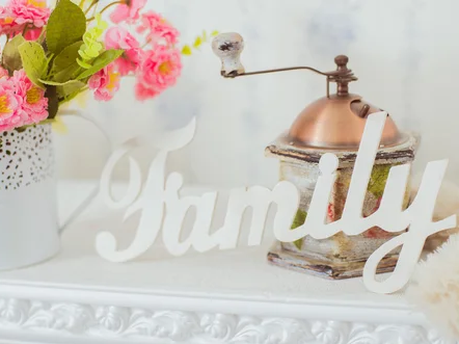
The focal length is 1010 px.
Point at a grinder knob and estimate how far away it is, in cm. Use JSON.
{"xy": [230, 53], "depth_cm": 93.3}
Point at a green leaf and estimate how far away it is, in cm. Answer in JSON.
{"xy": [33, 60], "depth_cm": 88.9}
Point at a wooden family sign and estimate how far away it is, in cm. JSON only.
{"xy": [286, 200], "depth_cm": 91.7}
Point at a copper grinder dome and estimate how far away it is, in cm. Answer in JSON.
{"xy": [339, 117], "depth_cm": 91.9}
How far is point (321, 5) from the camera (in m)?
1.141
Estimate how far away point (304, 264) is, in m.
0.940
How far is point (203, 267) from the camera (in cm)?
96.6
